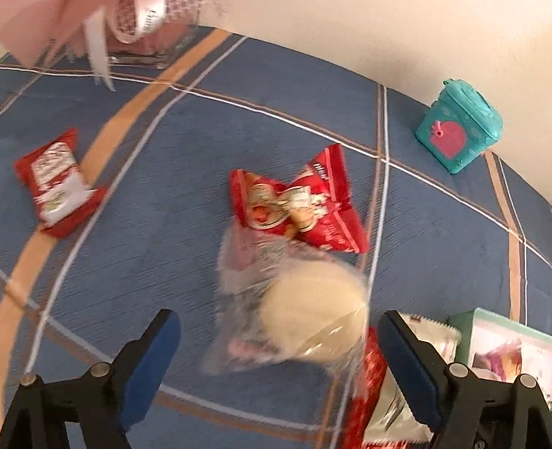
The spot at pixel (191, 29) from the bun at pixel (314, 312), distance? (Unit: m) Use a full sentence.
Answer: From the spot at pixel (191, 29) to the bun at pixel (314, 312) it is 0.360 metres.
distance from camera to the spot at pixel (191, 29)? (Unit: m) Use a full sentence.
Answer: The spot at pixel (191, 29) appears at a camera distance of 0.283 metres.
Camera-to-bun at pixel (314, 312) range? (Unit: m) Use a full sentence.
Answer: The camera sees the bun at pixel (314, 312) at a depth of 0.124 metres.
